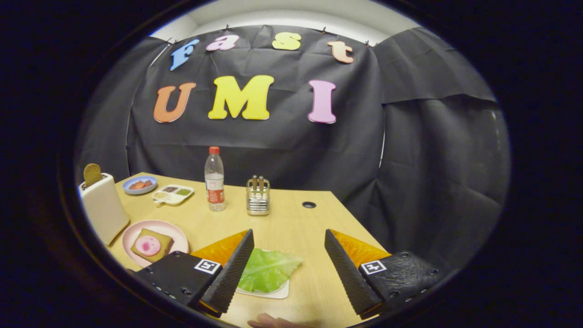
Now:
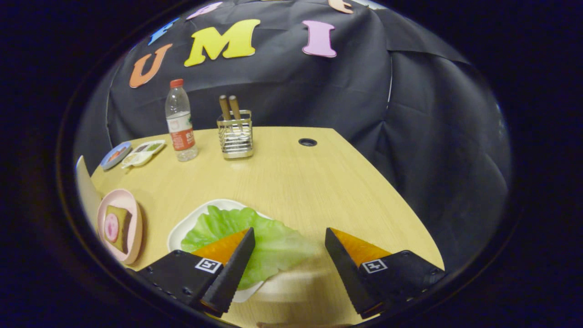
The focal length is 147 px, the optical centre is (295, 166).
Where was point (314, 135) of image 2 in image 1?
[314, 198]
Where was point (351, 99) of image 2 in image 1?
[347, 162]
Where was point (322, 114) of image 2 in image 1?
[322, 176]
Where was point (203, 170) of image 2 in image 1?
[232, 221]
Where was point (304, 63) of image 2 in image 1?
[308, 130]
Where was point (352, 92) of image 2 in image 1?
[349, 156]
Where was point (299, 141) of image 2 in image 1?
[303, 204]
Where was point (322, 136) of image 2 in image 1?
[320, 199]
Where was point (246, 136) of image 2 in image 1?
[264, 199]
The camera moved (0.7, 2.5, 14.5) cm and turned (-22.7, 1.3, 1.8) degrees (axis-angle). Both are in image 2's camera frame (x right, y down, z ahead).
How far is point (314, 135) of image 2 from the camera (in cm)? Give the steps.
Match in image 1: (314, 198)
Lens distortion: too large to triangulate
Depth ≈ 52.9 cm
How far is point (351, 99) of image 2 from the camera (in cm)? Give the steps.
Match in image 1: (347, 162)
Lens distortion: too large to triangulate
Depth ≈ 63.2 cm
